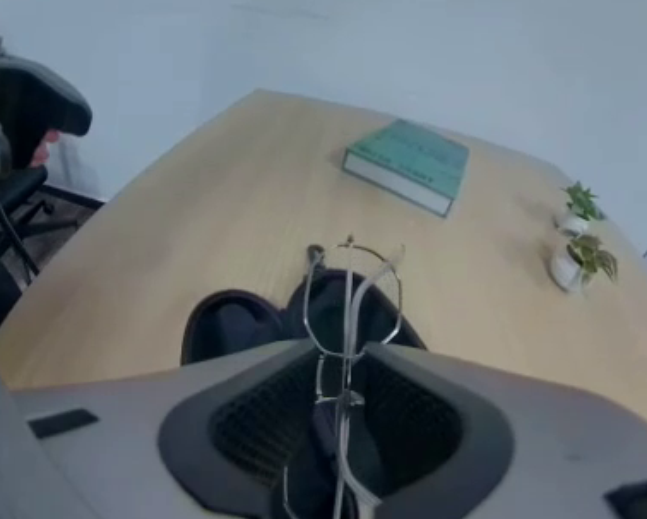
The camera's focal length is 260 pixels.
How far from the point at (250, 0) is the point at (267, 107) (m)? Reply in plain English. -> The distance is about 0.367 metres.
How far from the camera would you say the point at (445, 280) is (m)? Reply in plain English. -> That's 0.262 metres.
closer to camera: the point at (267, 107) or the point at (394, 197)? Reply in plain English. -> Going with the point at (394, 197).
